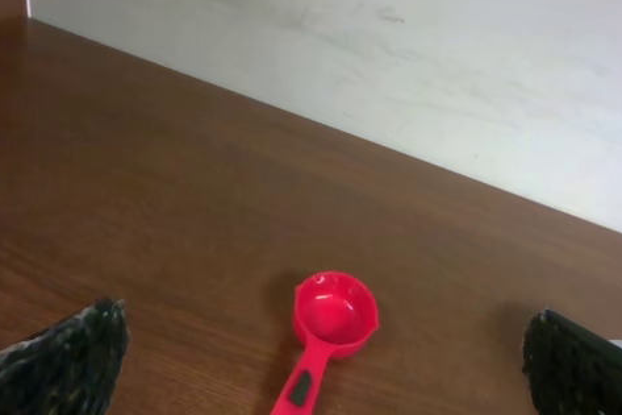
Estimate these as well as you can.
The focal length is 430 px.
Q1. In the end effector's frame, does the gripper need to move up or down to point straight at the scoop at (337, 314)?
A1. down

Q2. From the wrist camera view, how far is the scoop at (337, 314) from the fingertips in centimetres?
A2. 22.6 centimetres

